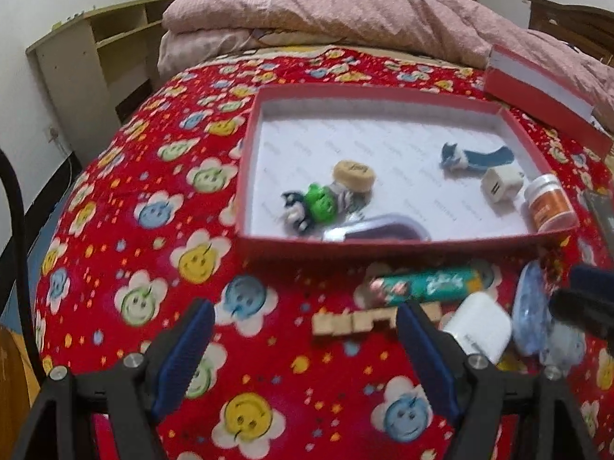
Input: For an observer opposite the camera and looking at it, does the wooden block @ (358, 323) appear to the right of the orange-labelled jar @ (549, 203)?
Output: yes
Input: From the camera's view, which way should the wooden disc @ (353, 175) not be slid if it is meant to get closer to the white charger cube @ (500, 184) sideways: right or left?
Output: left
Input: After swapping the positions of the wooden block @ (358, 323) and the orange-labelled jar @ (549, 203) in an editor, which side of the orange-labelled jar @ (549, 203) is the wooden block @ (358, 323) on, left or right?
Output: right
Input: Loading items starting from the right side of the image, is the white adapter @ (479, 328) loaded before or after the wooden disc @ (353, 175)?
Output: before
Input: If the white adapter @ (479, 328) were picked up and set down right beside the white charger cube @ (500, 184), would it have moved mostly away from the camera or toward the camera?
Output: away from the camera
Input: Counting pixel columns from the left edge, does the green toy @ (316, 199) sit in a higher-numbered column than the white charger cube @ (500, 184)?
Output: no
